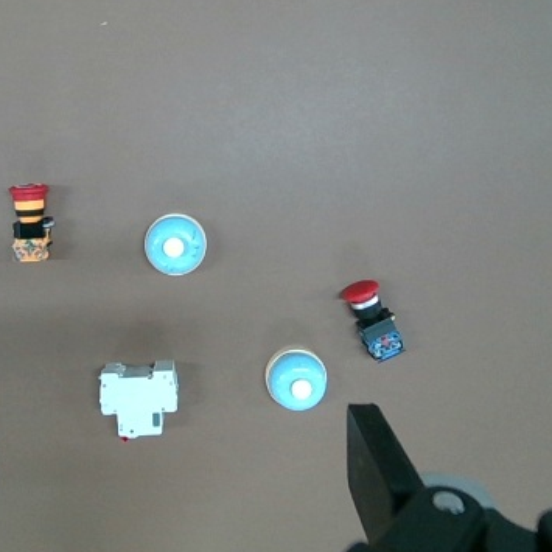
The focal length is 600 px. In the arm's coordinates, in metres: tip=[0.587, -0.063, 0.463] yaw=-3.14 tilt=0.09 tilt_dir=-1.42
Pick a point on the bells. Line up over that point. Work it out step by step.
Bells: at (173, 244)
Where the gripper would land: (199, 244)
Offset right in the image: about -0.026 m
Offset up in the image: about 0.001 m
Image right, in the arm's axes = (cos(yaw), sin(yaw)) = (cos(-3.14), sin(-3.14)) = (-1.000, -0.002)
Image up, in the arm's axes = (-sin(yaw), cos(yaw)) = (0.002, -1.000)
Move = offset right * image right + offset up * image up = -0.026 * (-1.000, -0.002) + 0.001 * (0.002, -1.000) = (0.026, -0.001) m
New position = tip + move = (0.587, -0.063) + (0.026, -0.001) = (0.613, -0.064) m
Length of the move = sqrt(0.026^2 + (-0.001)^2) = 0.026 m
Lined up to begin with (within 0.02 m)? 0.026 >= 0.02, so no
